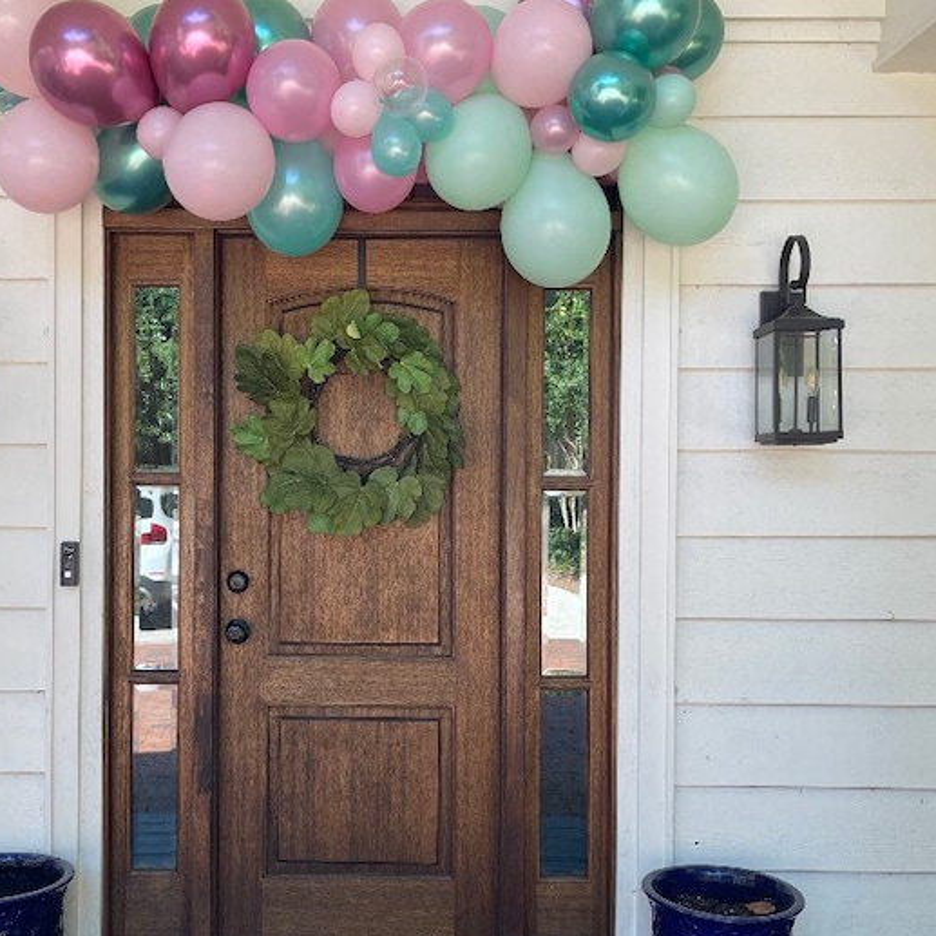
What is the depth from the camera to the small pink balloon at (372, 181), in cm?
236.3
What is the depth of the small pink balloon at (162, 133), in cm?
230.7
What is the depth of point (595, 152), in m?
2.361
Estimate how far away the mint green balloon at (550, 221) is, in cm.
236.7
